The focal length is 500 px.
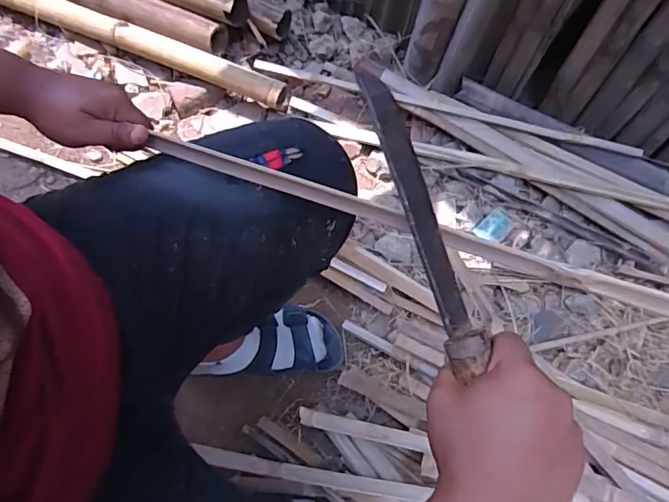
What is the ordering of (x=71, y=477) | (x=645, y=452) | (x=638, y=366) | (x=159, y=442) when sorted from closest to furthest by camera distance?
(x=71, y=477)
(x=159, y=442)
(x=645, y=452)
(x=638, y=366)

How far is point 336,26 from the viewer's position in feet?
3.39

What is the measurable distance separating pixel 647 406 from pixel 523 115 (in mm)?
528

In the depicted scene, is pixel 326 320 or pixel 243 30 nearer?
pixel 326 320

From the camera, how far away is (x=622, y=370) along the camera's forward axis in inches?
32.76

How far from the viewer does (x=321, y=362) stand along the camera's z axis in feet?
2.66

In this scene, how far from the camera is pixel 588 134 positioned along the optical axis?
0.96 metres

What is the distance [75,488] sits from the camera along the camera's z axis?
360mm

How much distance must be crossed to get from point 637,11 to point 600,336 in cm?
51.6

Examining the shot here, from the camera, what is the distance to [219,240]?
17.72 inches

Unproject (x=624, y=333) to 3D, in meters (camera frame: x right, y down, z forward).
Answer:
(0.485, 0.137, 0.862)

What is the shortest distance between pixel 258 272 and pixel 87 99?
0.751 feet

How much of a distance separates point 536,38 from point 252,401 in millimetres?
768

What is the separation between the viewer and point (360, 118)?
0.98 metres

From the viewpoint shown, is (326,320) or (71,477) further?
(326,320)

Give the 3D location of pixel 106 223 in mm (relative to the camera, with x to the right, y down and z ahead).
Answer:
(-215, -26, 460)

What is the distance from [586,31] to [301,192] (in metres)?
0.67

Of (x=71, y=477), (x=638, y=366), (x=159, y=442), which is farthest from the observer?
(x=638, y=366)

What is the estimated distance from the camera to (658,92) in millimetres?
853

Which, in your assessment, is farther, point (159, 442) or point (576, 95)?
point (576, 95)

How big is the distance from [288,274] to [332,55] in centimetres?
66.5

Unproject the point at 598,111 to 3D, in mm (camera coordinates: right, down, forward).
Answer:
(482, -255, 929)

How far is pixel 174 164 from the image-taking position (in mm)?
469
